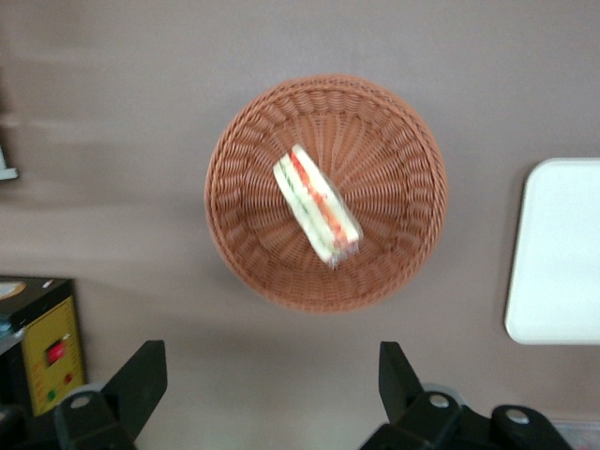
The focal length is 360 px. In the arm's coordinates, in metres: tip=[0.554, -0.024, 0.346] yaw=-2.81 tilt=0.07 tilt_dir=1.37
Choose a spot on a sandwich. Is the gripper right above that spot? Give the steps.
Sandwich: at (317, 202)
Going straight down, the gripper lands at: (301, 211)
Error right in the picture ≈ 0.021 m
Error up in the picture ≈ 0.027 m
Picture right, in the arm's axes = (cos(yaw), sin(yaw)) = (cos(-2.81), sin(-2.81)) = (-0.946, -0.326)
Picture up, in the arm's axes = (-sin(yaw), cos(yaw)) = (0.326, -0.946)
Move = error right × picture right + error up × picture up = 0.021 × (-0.946, -0.326) + 0.027 × (0.326, -0.946) = (-0.011, -0.032) m
New position = tip + move = (0.554, -0.024) + (-0.011, -0.032) = (0.543, -0.056) m
Distance to move = √((-0.011)² + (-0.032)²) = 0.034 m
Lined up (within 0.02 m)? 0.034 ≥ 0.02, so no
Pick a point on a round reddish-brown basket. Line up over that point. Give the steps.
Round reddish-brown basket: at (394, 131)
Going straight down, the gripper lands at: (301, 211)
Error right in the picture ≈ 0.115 m
Error up in the picture ≈ 0.104 m
Picture right, in the arm's axes = (cos(yaw), sin(yaw)) = (cos(-2.81), sin(-2.81)) = (-0.946, -0.326)
Picture up, in the arm's axes = (-sin(yaw), cos(yaw)) = (0.326, -0.946)
Move = error right × picture right + error up × picture up = 0.115 × (-0.946, -0.326) + 0.104 × (0.326, -0.946) = (-0.075, -0.136) m
New position = tip + move = (0.554, -0.024) + (-0.075, -0.136) = (0.479, -0.160) m
Distance to move = √((-0.075)² + (-0.136)²) = 0.155 m
Lined up to begin with (within 0.02 m)? 0.155 ≥ 0.02, so no
